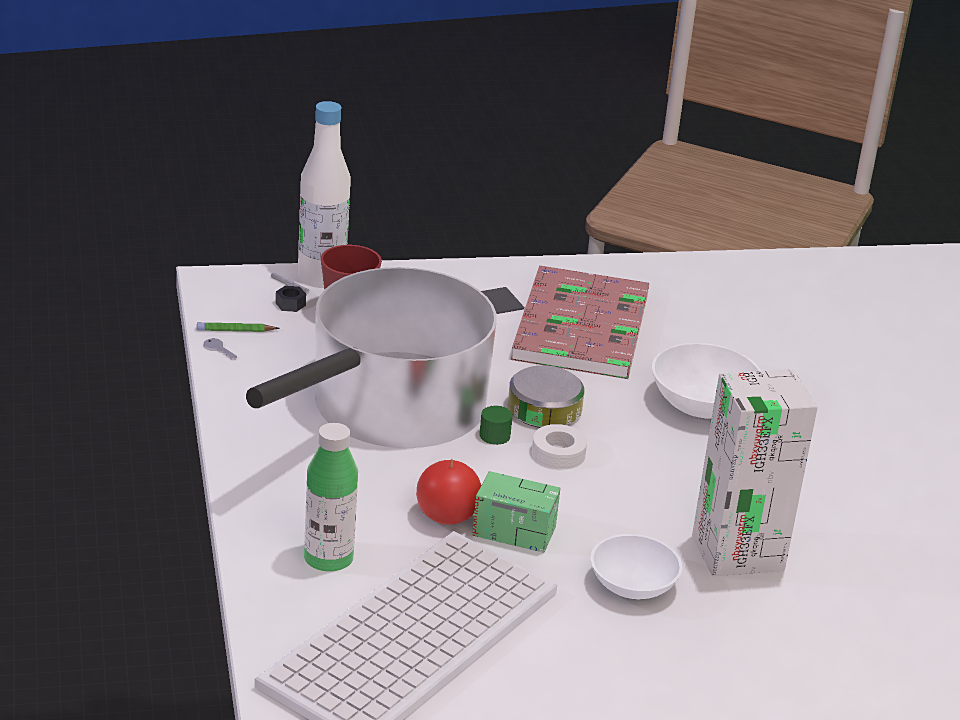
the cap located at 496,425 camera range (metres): 2.17
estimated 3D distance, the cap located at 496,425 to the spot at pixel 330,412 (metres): 0.18
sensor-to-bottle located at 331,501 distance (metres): 1.93
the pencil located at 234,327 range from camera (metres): 2.34
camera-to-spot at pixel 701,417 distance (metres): 2.25
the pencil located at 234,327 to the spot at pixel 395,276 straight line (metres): 0.21
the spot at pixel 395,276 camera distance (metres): 2.27
